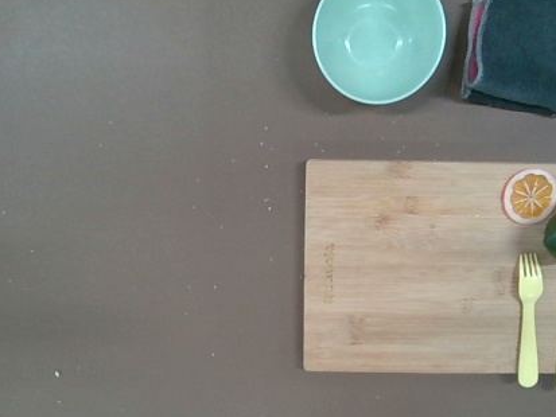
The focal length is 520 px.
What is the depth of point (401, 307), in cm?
57.2
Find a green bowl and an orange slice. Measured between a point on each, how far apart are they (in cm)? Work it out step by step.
Green bowl: pixel (378, 27), depth ≈ 49.8 cm
Orange slice: pixel (532, 190), depth ≈ 53.3 cm
Difference in the image plane ≈ 22.3 cm
Depth difference = 53.3 − 49.8 = 3.5 cm
Total distance = √(difference in the image plane² + depth difference²) = √(22.3² + 3.5²) = 22.6 cm
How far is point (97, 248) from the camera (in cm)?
57.4
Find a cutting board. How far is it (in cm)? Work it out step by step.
Pixel: (412, 244)
Edge pixels: (461, 372), (464, 163)
Apparent size = √((464 − 461)² + (372 − 163)²) = 209 px
Actual size ≈ 23.5 cm
Depth = focal length × actual size ÷ apparent size = 520 × 23.5 ÷ 209 = 58.5 cm
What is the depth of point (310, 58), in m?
0.52
